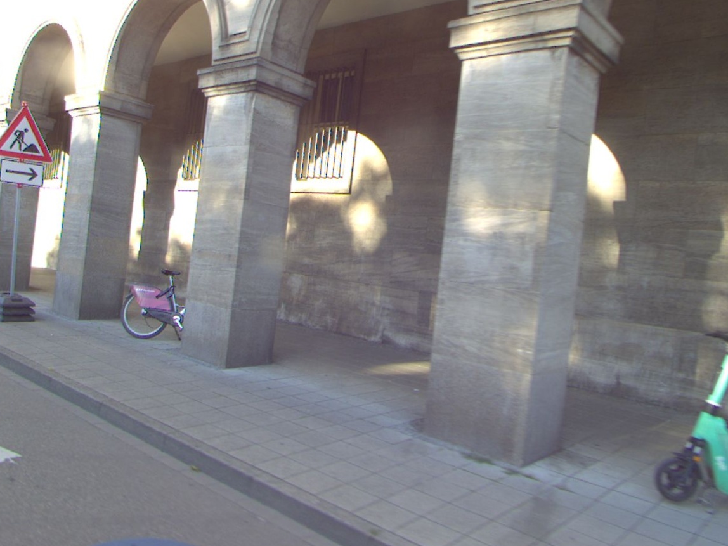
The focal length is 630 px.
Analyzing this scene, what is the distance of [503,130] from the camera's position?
4.99m

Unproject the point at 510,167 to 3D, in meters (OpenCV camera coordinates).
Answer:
(1.15, -0.80, 4.95)

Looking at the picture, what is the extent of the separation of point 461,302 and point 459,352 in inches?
15.1

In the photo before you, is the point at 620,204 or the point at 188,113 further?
the point at 188,113

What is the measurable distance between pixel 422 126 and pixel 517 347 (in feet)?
18.5

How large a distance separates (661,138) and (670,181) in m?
0.52

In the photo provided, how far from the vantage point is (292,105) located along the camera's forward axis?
7.44 metres

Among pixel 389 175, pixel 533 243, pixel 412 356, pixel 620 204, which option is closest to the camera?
pixel 533 243

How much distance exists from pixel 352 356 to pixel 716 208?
4.78 meters

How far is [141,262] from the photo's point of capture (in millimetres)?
14603

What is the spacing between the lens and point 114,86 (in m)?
9.39

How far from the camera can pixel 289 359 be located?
26.1 ft

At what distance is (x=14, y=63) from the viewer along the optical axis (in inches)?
450

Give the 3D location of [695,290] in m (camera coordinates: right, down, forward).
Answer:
(3.77, 0.19, 7.21)

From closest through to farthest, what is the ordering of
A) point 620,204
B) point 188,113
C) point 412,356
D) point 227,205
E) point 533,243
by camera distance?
point 533,243 → point 227,205 → point 620,204 → point 412,356 → point 188,113

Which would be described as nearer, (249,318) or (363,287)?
(249,318)

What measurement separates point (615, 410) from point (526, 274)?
3.01 meters

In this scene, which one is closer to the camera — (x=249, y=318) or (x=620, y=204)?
(x=249, y=318)

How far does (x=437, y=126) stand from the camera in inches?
375

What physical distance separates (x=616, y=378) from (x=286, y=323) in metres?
5.79

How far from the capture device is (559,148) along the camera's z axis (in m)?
4.74

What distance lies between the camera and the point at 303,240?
11239 millimetres

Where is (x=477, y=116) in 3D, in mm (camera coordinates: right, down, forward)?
(928, -1240, 5154)
